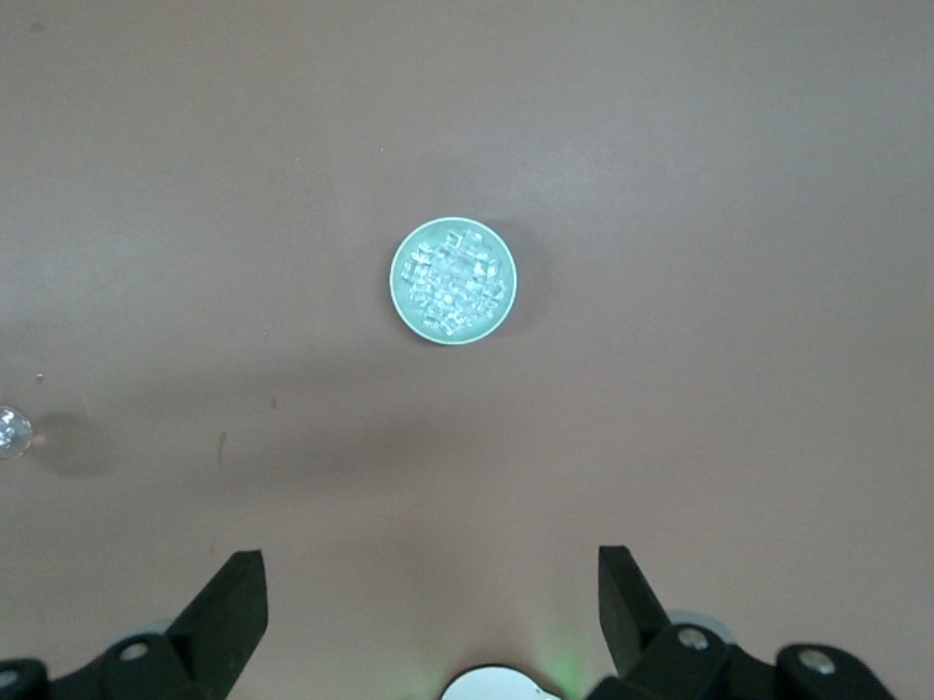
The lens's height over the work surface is 653 millimeters.
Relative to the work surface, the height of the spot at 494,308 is 33 millimeters.
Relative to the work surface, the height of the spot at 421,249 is 29 millimeters.
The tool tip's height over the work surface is 503 millimeters.
